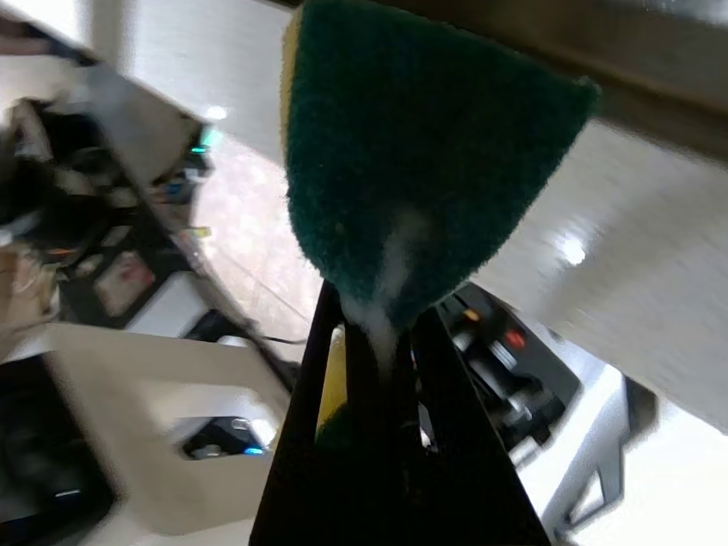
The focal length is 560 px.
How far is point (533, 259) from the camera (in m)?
0.286
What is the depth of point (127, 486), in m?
0.260
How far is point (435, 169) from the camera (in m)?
0.089
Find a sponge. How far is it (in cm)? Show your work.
Location: (434, 124)
Endpoints: (283, 132), (515, 227)
Size in pixels = √((515 - 283)² + (227 - 132)²) = 251 px
Actual size ≈ 4.2 cm
Distance from the camera = focal length · actual size / size in pixels = 560 · 4.2 / 251 = 9.4 cm
